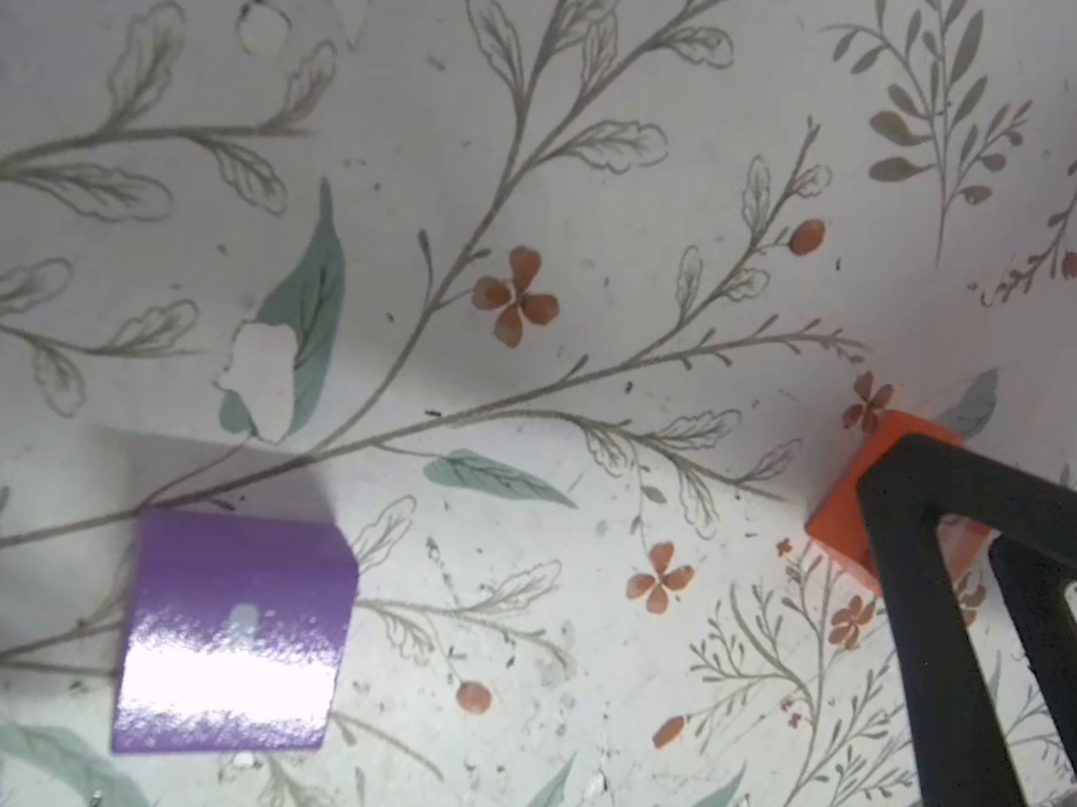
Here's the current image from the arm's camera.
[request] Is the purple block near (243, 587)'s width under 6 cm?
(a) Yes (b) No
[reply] a
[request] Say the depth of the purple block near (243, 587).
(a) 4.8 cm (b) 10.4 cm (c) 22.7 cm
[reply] b
